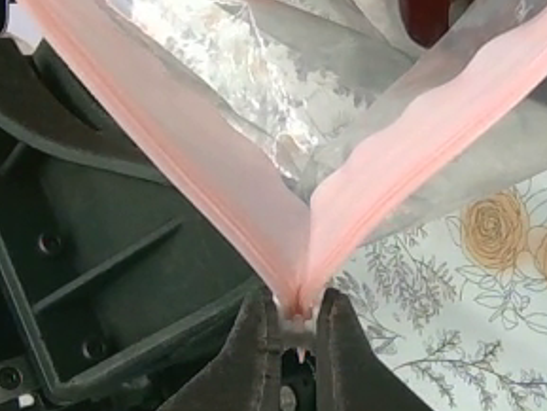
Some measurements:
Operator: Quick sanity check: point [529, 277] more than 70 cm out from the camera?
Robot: No.
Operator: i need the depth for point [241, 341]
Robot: ~11.3 cm.
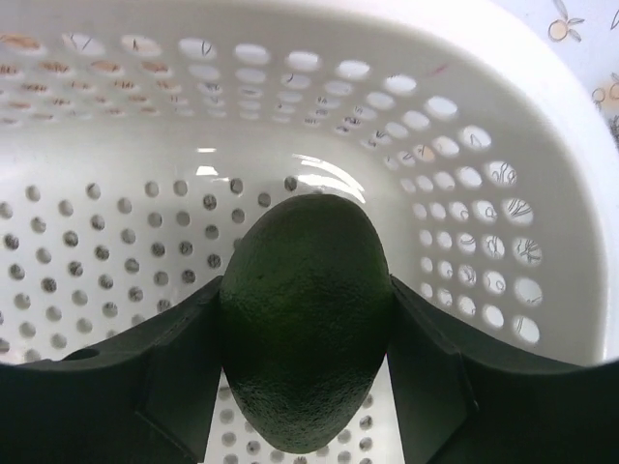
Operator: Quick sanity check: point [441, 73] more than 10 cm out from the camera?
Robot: No.
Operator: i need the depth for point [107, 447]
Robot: ~6.3 cm.
